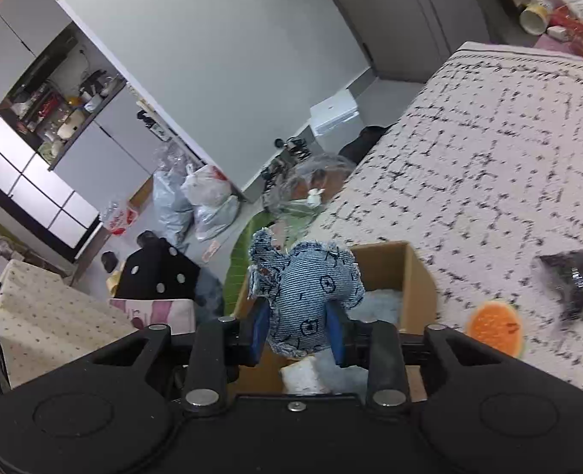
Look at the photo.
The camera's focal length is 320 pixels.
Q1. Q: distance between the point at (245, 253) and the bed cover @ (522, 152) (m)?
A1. about 1.042m

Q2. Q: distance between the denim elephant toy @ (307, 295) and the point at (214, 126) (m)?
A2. about 1.183m

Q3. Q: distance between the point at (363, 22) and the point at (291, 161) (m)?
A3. about 0.759m

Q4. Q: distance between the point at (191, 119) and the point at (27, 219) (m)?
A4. about 2.273m

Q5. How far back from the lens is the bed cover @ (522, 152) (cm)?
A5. about 28.5cm

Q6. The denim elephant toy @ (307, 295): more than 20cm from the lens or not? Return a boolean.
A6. false

